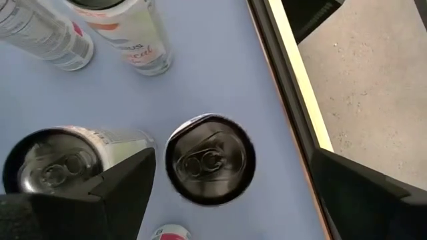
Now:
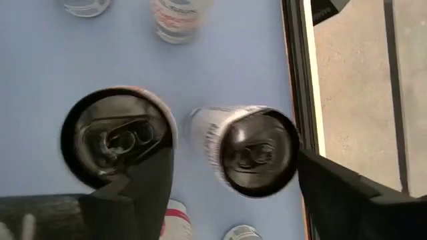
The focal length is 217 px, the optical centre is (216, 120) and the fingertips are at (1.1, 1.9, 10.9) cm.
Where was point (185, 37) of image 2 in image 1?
[158, 68]
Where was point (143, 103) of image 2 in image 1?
[72, 138]
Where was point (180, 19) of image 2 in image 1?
[135, 55]
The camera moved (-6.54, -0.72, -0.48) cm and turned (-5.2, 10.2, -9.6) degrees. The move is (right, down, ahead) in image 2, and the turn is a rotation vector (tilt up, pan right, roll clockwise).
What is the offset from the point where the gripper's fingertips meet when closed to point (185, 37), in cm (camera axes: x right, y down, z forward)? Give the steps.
Same point in image 1: (158, 68)
Lens distortion: small
Corrected for the turn = (158, 68) rotated by (5.2, -10.2, 9.6) degrees = (124, 29)
Parallax in x = 124 - 185 = -61 px
Pixels from centre = 124 - 216 = -92 px
Depth = (focal length * move right - pixels from centre * move ahead) / parallax = (217 * (-6.54) - (-92) * (-0.48)) / (-61) = (-1419.18 - 44.16) / (-61) = -1463.34 / (-61) = 24.0 cm
Right of the camera = (x - centre x) * depth / focal length = (185 - 216) * 24.0 / 217 = -3.4 cm
Down from the camera = (y - centre y) * depth / focal length = (37 - 120) * 24.0 / 217 = -9.2 cm
Offset = (right, down, depth) - fingertips = (-3.4, -9.2, 24.0) - (1.1, 1.9, 10.9) = (-4.5, -11.1, 13.1) cm
Is that point where the fingertips would close? no
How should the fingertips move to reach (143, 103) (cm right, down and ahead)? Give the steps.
Same point in image 1: (72, 138)
Lens distortion: small
Corrected for the turn = (72, 138) rotated by (5.2, -10.2, 9.6) degrees = (8, 88)
Parallax in x = 8 - 143 = -135 px
Pixels from centre = 8 - 216 = -208 px
Depth = (focal length * move right - pixels from centre * move ahead) / parallax = (217 * (-6.54) - (-208) * (-0.48)) / (-135) = (-1419.18 - 99.84) / (-135) = -1519.02 / (-135) = 11.3 cm
Right of the camera = (x - centre x) * depth / focal length = (143 - 216) * 11.3 / 217 = -3.8 cm
Down from the camera = (y - centre y) * depth / focal length = (103 - 120) * 11.3 / 217 = -0.9 cm
Offset = (right, down, depth) - fingertips = (-3.8, -0.9, 11.3) - (1.1, 1.9, 10.9) = (-4.9, -2.8, 0.4) cm
Is that point where the fingertips would close? no
